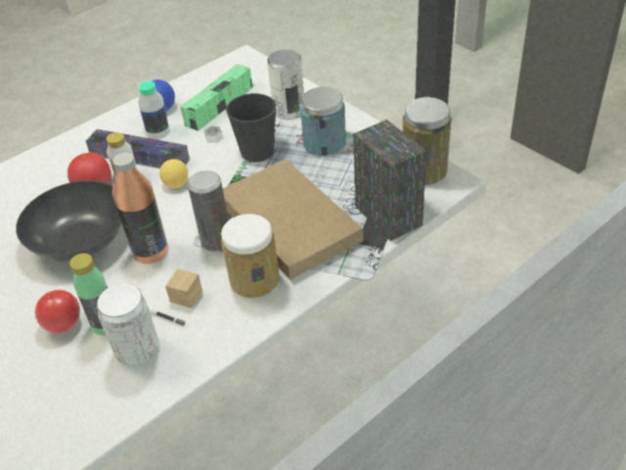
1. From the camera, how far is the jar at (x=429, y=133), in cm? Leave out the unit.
123
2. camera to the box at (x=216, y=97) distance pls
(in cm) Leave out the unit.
149
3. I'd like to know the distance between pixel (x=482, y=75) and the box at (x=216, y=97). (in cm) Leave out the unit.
174
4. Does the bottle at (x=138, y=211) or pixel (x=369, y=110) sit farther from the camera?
pixel (x=369, y=110)
